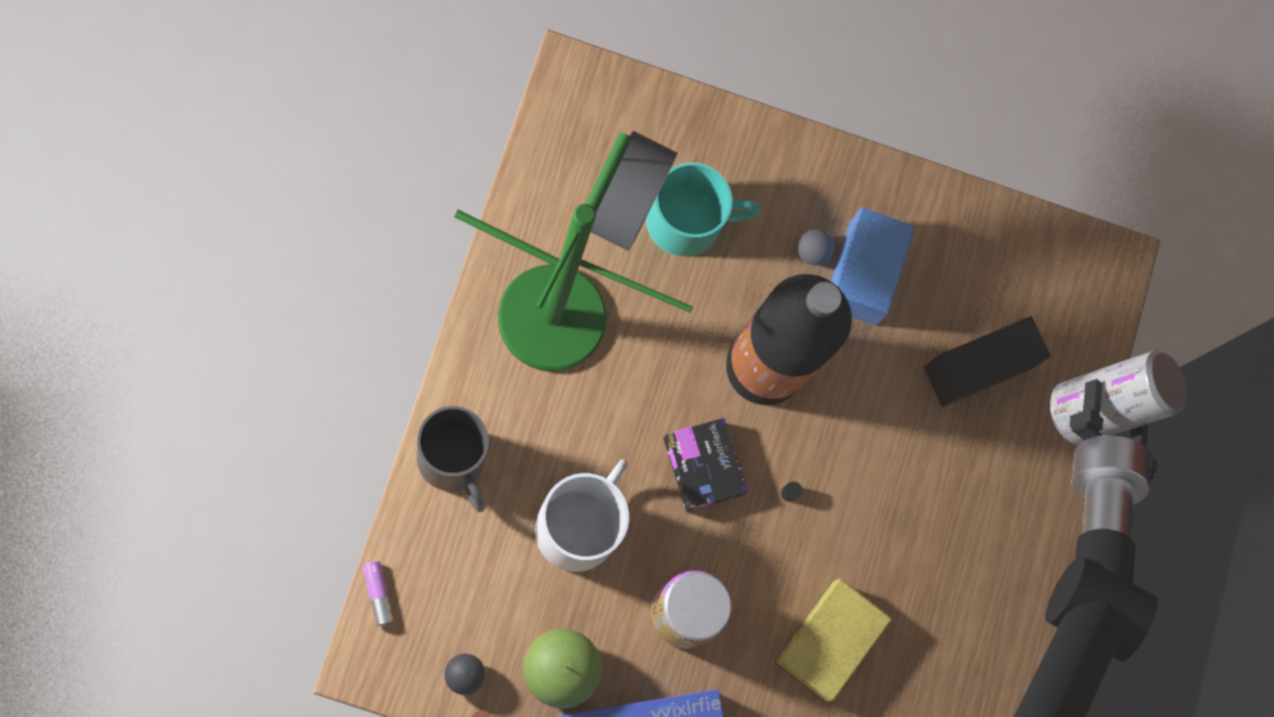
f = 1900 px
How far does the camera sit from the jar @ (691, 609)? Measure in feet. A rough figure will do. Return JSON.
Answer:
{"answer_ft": 6}
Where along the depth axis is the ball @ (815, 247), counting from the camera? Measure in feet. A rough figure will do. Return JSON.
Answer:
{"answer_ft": 7}
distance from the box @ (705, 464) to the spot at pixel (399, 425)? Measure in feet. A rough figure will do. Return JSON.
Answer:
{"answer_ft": 3}
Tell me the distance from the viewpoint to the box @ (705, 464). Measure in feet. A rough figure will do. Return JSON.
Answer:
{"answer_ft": 7}
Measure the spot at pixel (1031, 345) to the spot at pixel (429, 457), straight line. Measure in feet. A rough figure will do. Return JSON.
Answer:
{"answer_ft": 2}
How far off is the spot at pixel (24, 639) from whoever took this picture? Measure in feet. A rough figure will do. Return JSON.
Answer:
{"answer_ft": 9}
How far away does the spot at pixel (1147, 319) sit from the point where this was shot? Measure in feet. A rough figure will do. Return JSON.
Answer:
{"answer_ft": 10}
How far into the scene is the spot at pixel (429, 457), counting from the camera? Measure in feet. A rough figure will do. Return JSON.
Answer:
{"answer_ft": 7}
